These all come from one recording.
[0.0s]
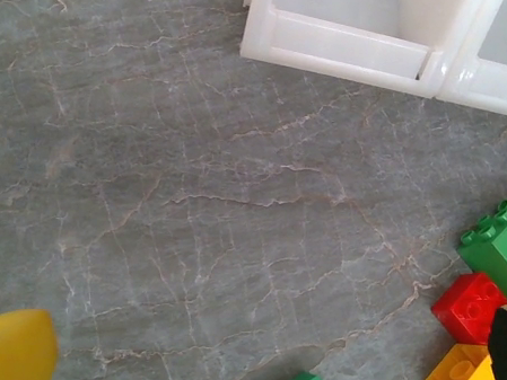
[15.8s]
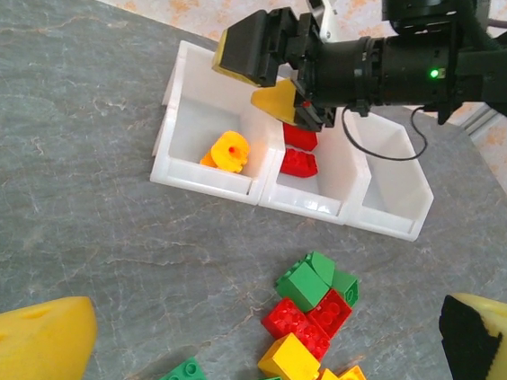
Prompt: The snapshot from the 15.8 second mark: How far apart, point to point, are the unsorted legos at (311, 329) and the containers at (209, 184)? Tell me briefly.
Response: Best guess: 18 cm.

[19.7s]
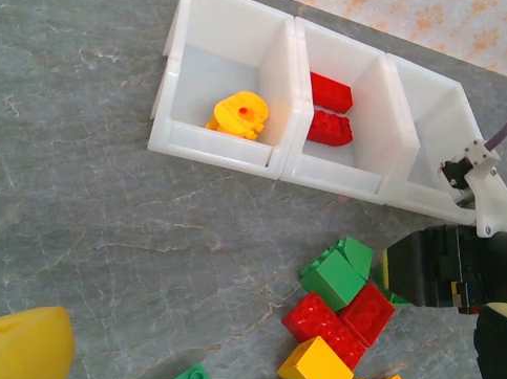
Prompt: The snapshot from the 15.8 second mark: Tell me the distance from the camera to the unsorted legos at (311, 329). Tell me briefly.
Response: Around 35 cm.

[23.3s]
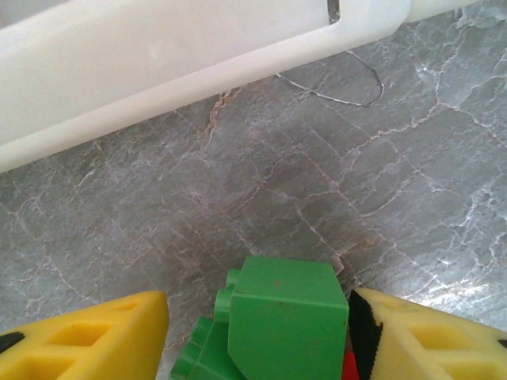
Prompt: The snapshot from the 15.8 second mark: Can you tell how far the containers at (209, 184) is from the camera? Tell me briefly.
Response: The depth is 38 cm.

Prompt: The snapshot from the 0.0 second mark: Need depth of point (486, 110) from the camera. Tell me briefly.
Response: I'd estimate 30 cm.

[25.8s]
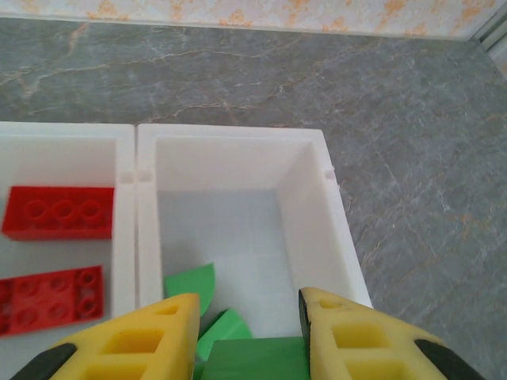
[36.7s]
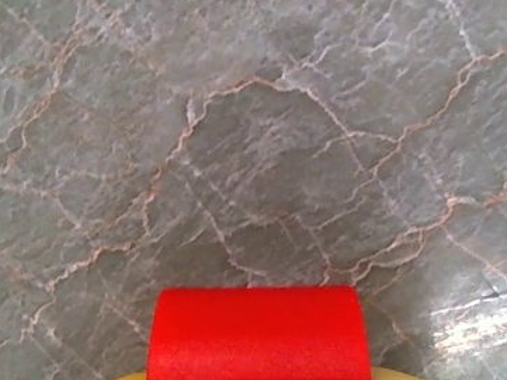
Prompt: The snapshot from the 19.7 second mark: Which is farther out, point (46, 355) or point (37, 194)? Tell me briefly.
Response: Looks like point (37, 194).

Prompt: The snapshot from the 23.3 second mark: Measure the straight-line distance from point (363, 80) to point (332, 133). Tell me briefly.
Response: It comes to 2 cm.

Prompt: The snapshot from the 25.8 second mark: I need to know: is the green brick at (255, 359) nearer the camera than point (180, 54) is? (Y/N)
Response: Y

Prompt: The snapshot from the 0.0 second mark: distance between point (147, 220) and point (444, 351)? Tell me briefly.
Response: My estimate is 18 cm.

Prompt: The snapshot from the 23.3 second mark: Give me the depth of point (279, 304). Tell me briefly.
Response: Around 7 cm.

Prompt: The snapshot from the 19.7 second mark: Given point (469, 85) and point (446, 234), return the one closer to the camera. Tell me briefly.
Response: Point (446, 234) is closer.

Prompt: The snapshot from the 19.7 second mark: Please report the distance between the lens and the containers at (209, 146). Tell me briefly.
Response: The camera is 35 cm from the containers at (209, 146).

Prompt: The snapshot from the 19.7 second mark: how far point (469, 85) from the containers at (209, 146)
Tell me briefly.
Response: About 56 cm.

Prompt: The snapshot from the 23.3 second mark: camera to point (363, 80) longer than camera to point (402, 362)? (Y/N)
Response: Y

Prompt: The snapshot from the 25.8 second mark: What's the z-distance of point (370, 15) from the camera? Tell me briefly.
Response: The camera is 42 cm from point (370, 15).

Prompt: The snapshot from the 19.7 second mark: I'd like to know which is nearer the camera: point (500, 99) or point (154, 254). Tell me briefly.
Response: Point (154, 254), it seems.

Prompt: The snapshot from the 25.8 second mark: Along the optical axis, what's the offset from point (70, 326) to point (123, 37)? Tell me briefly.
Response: Roughly 11 cm.

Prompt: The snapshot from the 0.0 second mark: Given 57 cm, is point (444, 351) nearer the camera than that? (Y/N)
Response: Y

